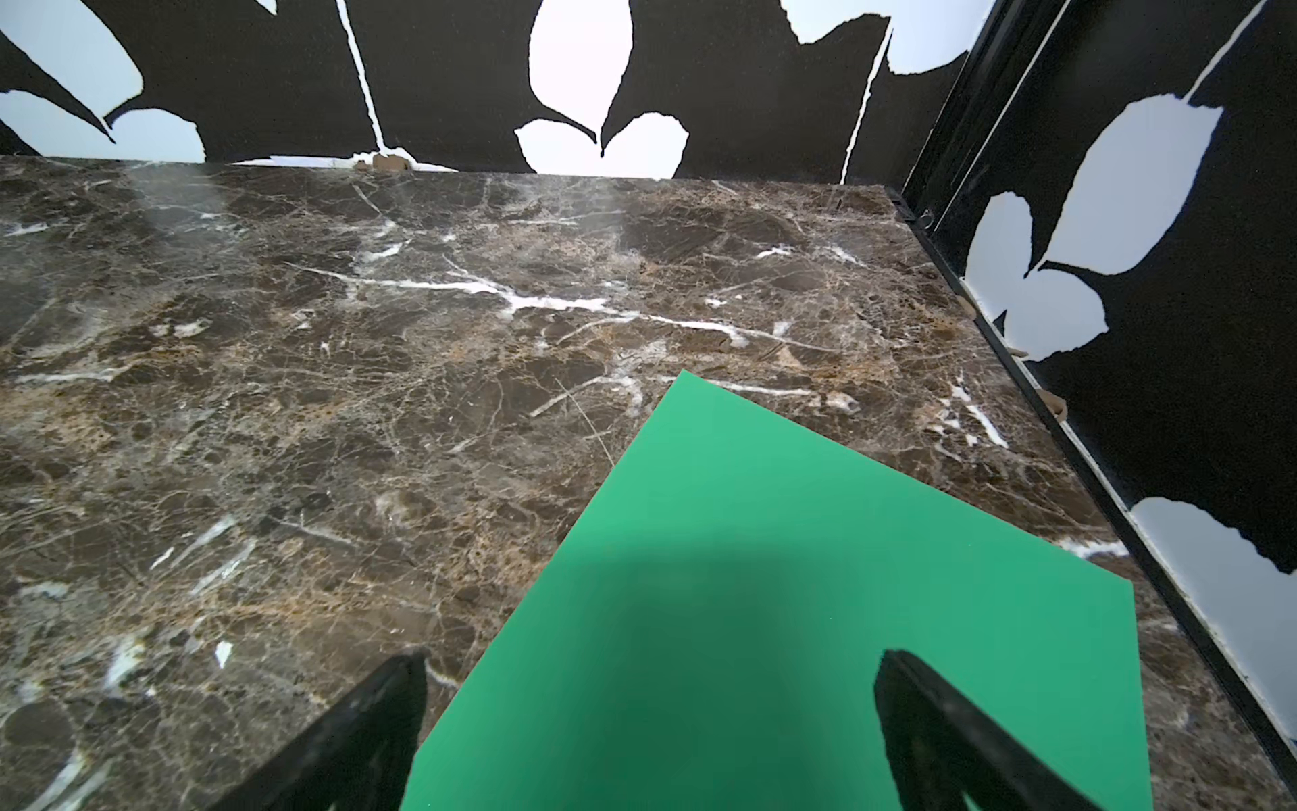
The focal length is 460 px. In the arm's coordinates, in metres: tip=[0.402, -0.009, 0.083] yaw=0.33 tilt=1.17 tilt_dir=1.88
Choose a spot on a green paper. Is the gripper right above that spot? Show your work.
Green paper: at (673, 677)
Where the gripper would land: (627, 731)
Gap right in the picture ≈ 0.016 m
Gap up in the picture ≈ 0.015 m
Picture right, in the arm's axes = (cos(yaw), sin(yaw)) = (cos(0.33), sin(0.33)) = (0.946, 0.324)
Picture up, in the arm's axes = (-sin(yaw), cos(yaw)) = (-0.324, 0.946)
Move = gap right × picture right + gap up × picture up = 0.016 × (0.946, 0.324) + 0.015 × (-0.324, 0.946) = (0.010, 0.019) m
Goal = tip + move = (0.402, -0.009) + (0.010, 0.019) = (0.412, 0.010) m
Distance to move = √(0.010² + 0.019²) = 0.021 m
Lined up (within 0.02 m)? 0.021 ≥ 0.02, so no
